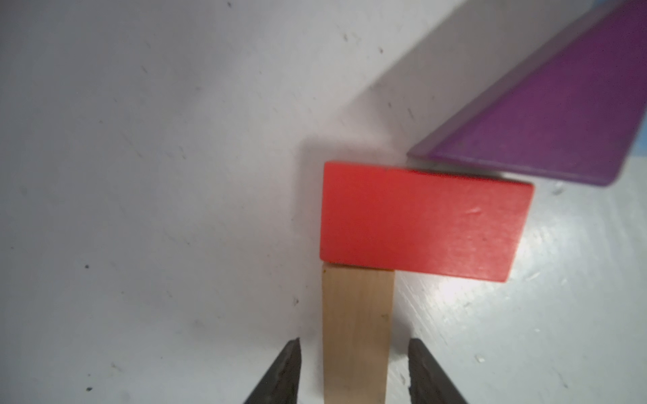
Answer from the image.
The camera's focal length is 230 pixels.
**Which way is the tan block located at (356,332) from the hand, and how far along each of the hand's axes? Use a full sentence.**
Your fingertips get to the tan block located at (356,332) if you move the hand 0.7 centimeters to the right, 1.4 centimeters up and 0.7 centimeters back.

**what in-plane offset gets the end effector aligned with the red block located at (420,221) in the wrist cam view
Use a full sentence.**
Aiming the tool tip at the red block located at (420,221) without moving forward requires 2.5 centimeters to the right and 5.5 centimeters up.

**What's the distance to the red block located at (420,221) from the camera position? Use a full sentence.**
The distance between the lens and the red block located at (420,221) is 6.8 centimeters.

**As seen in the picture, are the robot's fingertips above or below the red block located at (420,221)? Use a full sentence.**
In the picture, the robot's fingertips are below the red block located at (420,221).

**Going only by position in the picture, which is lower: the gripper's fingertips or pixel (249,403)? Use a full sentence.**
Pixel (249,403) is lower in the picture.

